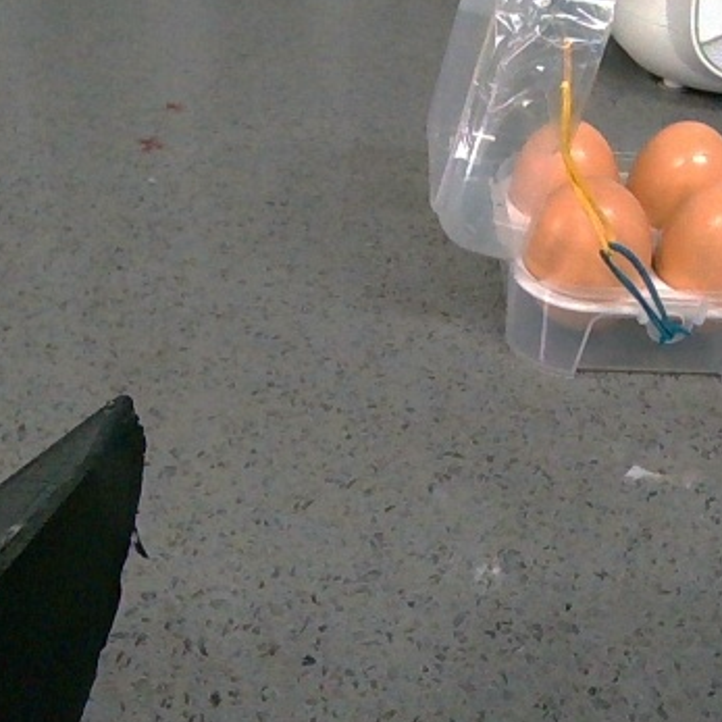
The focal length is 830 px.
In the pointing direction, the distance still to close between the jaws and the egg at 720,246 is 15.4 cm.
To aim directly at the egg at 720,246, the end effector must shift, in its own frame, down.
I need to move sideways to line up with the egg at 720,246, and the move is 9.2 cm to the right.
